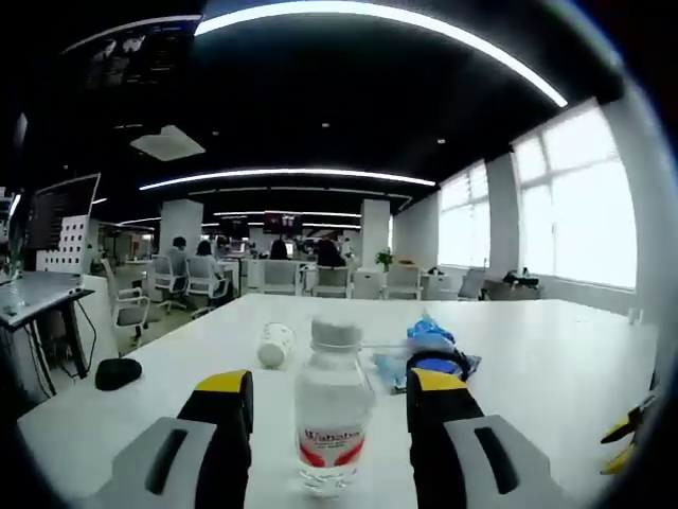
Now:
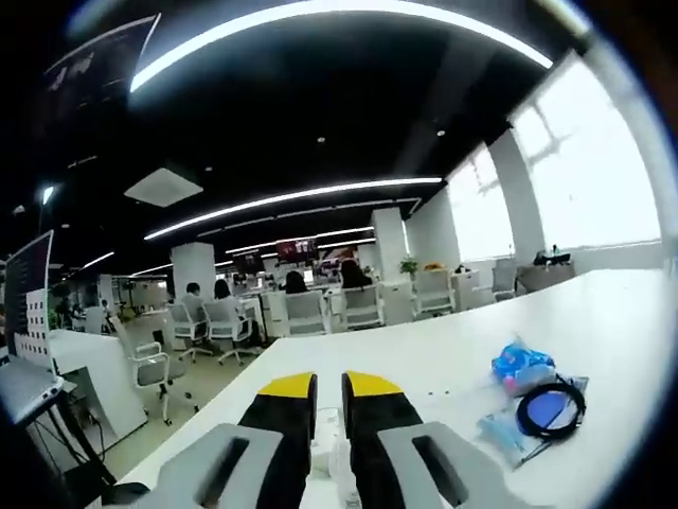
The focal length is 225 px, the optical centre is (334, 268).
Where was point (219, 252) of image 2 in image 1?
[208, 213]
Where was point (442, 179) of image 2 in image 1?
[435, 184]
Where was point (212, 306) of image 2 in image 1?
[194, 262]
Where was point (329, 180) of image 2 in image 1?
[327, 163]
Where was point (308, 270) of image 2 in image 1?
[290, 244]
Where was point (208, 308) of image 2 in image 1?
[190, 263]
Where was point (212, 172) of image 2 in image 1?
[218, 136]
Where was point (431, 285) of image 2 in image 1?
[402, 279]
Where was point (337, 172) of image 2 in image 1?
[335, 157]
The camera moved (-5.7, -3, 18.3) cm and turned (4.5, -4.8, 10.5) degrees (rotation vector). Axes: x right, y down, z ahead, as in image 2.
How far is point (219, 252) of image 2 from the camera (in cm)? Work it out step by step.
Same point in image 1: (208, 213)
Lens distortion: too large to triangulate
Depth by eye ≈ 483.4 cm
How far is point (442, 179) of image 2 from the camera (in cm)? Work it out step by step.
Same point in image 1: (435, 184)
Lens distortion: too large to triangulate
Depth by eye ≈ 444.1 cm
